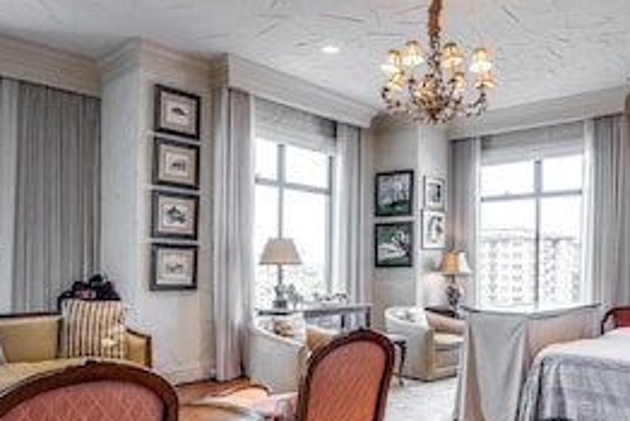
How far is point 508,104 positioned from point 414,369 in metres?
3.27

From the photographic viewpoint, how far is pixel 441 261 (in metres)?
7.46

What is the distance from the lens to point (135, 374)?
5.13 feet

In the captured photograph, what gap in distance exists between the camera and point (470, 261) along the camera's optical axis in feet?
24.4

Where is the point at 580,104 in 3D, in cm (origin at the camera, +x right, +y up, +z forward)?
(290, 111, 643)

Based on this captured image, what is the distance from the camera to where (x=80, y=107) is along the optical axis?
5.55 meters

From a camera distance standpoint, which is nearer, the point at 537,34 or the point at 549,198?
the point at 537,34

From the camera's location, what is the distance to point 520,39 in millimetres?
4941

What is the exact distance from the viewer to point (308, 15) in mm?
4595

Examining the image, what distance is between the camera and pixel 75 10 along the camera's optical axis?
4.53m

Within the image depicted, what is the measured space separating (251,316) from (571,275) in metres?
3.75

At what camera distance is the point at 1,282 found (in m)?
4.97

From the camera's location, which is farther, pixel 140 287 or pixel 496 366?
pixel 140 287

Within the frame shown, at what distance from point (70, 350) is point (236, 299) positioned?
5.89ft

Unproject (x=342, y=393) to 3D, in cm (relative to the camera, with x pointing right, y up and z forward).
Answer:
(11, -77, 233)

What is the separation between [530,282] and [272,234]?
319cm

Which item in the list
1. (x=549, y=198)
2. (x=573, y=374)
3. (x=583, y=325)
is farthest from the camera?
(x=549, y=198)

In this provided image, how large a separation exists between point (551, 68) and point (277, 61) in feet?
8.59

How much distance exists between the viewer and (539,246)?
695 cm

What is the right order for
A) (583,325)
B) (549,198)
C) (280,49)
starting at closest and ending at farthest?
(583,325) → (280,49) → (549,198)

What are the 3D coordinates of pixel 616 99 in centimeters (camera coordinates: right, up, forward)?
(315, 111, 616)

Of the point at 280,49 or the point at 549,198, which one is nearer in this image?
the point at 280,49

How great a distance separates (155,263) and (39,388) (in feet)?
13.1
